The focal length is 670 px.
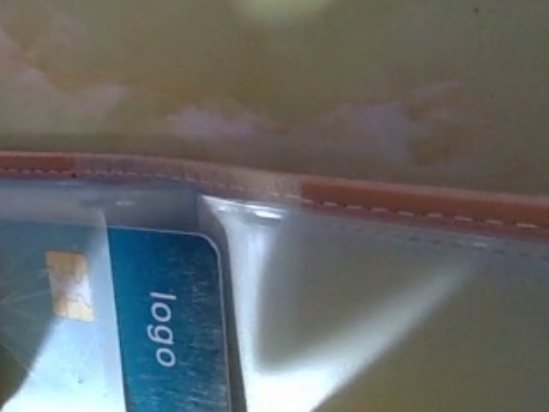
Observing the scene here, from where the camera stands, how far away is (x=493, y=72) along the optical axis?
0.078 meters

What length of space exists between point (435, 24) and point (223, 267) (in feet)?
0.132

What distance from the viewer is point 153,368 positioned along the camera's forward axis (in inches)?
3.93

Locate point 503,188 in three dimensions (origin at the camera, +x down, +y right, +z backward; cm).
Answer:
(-0.2, 2.6, -8.1)

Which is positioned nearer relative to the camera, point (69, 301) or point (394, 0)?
point (394, 0)

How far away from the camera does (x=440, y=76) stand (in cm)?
8.1

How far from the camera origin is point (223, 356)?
9.4cm

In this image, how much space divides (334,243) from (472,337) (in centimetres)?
2.0

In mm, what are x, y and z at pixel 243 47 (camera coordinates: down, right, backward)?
(-21, -4, -90)

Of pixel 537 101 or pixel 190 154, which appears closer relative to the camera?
pixel 537 101

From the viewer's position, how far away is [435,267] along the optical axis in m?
0.083

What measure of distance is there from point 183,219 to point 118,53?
2.8 centimetres

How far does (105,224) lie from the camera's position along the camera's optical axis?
0.096m

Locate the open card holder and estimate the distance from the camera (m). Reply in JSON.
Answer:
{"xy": [493, 209], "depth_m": 0.080}

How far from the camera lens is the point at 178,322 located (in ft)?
0.313

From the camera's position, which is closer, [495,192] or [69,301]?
[495,192]

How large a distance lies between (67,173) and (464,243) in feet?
0.205

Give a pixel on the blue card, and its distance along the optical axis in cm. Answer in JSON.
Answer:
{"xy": [166, 337], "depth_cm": 9.7}

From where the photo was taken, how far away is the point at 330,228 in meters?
0.087
